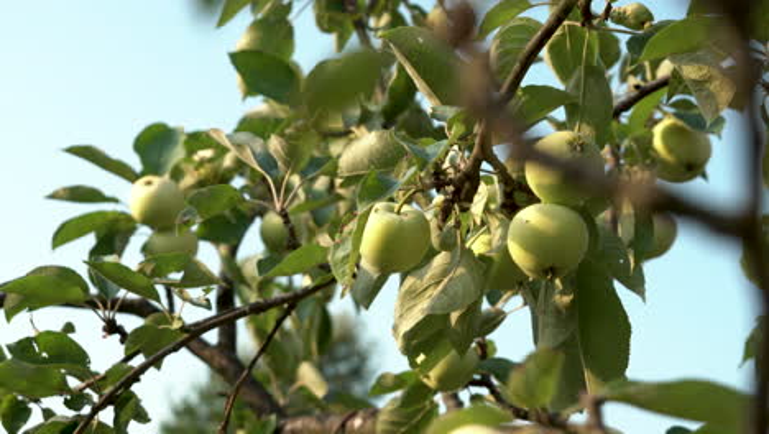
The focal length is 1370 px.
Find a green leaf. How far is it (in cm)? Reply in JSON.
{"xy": [602, 326], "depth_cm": 103.0}
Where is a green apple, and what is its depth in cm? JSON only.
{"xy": [547, 240], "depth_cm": 95.4}
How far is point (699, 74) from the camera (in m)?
1.061
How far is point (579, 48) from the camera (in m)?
1.175
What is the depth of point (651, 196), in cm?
47.7
